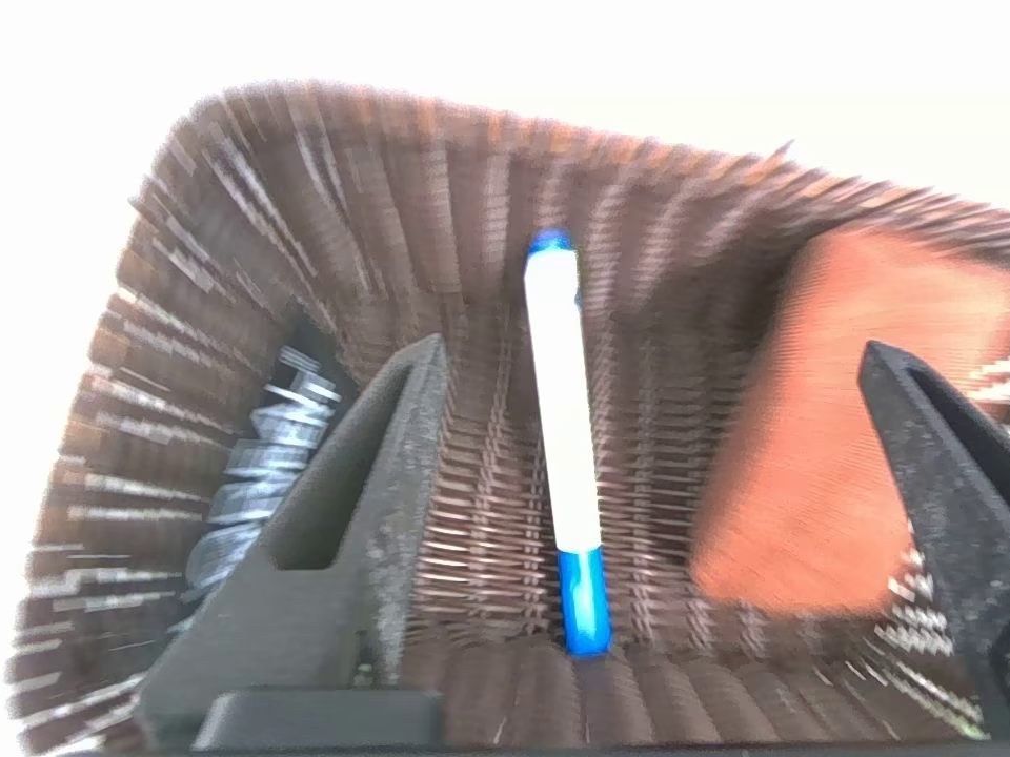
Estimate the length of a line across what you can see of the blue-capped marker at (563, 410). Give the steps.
True span ~ 16.1 cm
Endpoints: (547, 230), (585, 655)
Apparent span = sqrt((585 - 547)**2 + (655 - 230)**2) = 427 px
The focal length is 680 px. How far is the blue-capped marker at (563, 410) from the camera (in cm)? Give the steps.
Distance from the camera = focal length * true span / apparent span = 680 * 16.1 / 427 = 25.6 cm
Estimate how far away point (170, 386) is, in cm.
20.2
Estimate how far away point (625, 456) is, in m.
0.293
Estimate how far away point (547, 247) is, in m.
0.256
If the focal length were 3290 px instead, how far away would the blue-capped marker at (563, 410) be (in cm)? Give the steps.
Distance from the camera = focal length * true span / apparent span = 3290 * 16.1 / 427 = 124.0 cm
